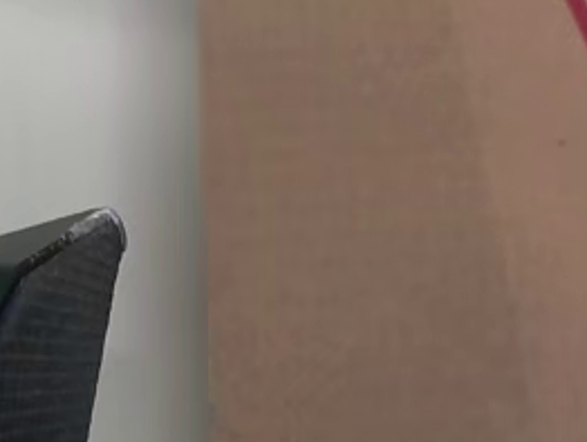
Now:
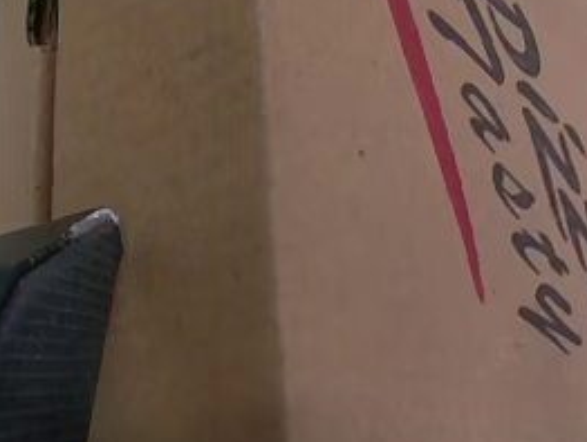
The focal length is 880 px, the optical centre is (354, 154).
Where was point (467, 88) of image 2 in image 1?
out of view
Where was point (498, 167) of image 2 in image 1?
out of view
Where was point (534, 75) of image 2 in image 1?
out of view
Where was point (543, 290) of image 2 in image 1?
out of view
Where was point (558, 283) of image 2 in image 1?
out of view
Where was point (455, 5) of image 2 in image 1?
out of view
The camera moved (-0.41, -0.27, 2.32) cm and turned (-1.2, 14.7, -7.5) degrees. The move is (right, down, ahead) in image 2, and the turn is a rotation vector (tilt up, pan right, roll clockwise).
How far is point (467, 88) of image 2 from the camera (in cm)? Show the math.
Same point in image 1: out of view, so can't triangulate
Depth ≈ 13.9 cm
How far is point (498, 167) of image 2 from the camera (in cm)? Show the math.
Same point in image 1: out of view, so can't triangulate
Depth ≈ 13.8 cm
